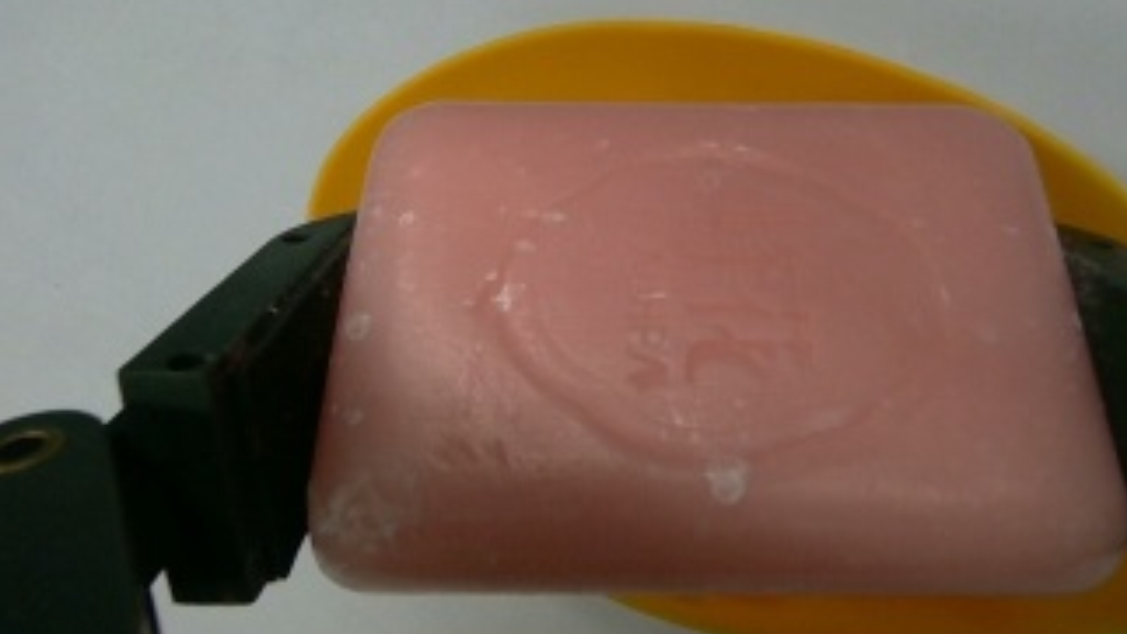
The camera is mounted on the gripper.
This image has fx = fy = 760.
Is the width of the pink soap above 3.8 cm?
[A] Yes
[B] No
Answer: [A]
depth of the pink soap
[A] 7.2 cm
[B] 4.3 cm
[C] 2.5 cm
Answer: [A]
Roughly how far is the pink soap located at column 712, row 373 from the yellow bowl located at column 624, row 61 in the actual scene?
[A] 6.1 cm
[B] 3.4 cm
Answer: [A]
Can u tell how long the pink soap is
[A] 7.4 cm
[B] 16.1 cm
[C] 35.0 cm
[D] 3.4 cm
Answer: [A]
